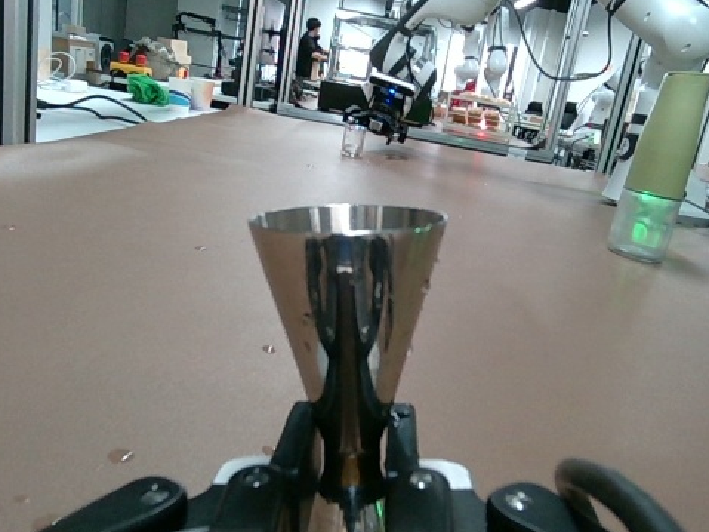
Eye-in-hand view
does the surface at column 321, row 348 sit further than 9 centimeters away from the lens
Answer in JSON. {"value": true}
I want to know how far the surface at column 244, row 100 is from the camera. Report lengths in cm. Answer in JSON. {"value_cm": 176.9}
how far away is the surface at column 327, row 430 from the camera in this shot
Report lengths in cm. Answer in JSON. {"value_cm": 13.9}
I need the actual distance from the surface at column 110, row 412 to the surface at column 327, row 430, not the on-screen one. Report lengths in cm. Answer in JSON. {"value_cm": 15.5}
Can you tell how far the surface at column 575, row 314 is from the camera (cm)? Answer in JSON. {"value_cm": 47.2}
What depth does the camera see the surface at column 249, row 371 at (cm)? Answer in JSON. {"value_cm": 30.8}
